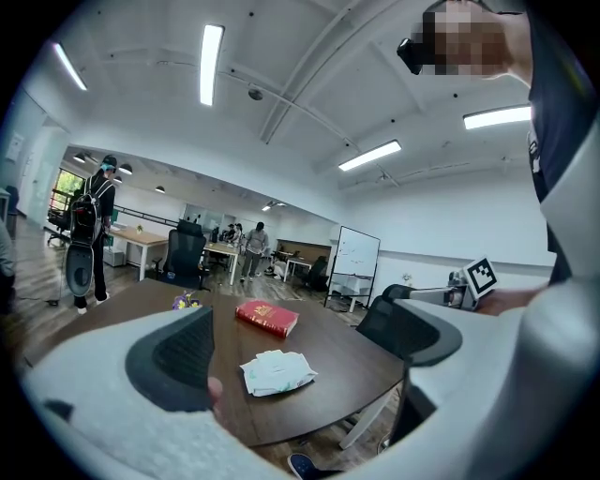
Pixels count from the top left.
Which of the surface at (x=236, y=338) and the surface at (x=382, y=193) is at the front, depth-wise? -> The surface at (x=236, y=338)
Which of the surface at (x=307, y=152) and the surface at (x=356, y=249) is at the front, depth-wise? -> The surface at (x=356, y=249)
Which of the surface at (x=348, y=349) and the surface at (x=334, y=171) is at the front, depth-wise? -> The surface at (x=348, y=349)
what is distance of the surface at (x=176, y=231) to the camera
I need it in m. -> 1.56 m
Give the 3D distance separating the surface at (x=334, y=171) and the surface at (x=176, y=231). I need it in m. -> 3.75 m
